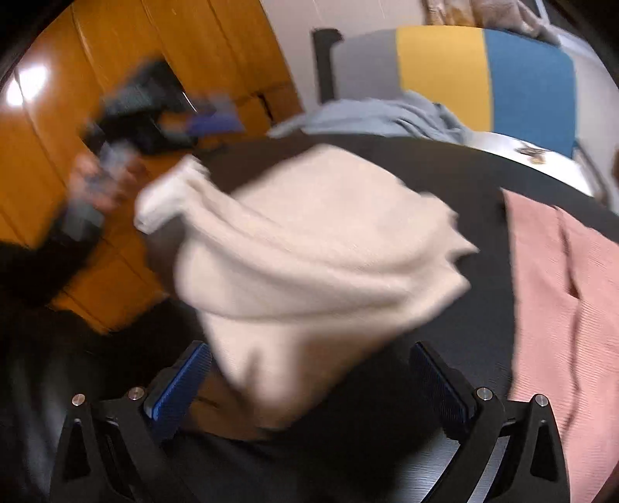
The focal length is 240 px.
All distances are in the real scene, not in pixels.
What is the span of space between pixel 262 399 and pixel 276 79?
175.9cm

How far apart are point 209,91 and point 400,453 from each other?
61.86 inches

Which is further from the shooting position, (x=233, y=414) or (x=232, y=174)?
(x=232, y=174)

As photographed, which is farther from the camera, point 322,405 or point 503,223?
point 503,223

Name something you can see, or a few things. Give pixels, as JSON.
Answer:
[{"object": "pink garment", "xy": [561, 290]}, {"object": "cream garment", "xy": [310, 240]}]

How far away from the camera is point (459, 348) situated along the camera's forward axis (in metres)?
0.154

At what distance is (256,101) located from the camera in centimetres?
121.1

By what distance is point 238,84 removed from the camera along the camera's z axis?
1070mm

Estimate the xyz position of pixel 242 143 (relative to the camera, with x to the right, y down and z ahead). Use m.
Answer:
(-0.279, -0.526, 0.860)

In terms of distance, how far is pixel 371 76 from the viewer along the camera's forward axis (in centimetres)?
85.6

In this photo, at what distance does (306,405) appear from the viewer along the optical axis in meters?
0.167

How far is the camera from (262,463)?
5.55 inches

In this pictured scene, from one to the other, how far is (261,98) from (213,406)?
5.344ft

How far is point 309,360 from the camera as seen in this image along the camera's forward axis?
193 millimetres

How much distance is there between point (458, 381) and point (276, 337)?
173mm

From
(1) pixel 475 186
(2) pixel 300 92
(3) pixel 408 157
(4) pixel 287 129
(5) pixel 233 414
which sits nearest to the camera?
(5) pixel 233 414

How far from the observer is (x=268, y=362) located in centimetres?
20.2

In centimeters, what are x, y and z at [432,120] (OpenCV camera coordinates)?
(45.8, -56.0, 66.8)
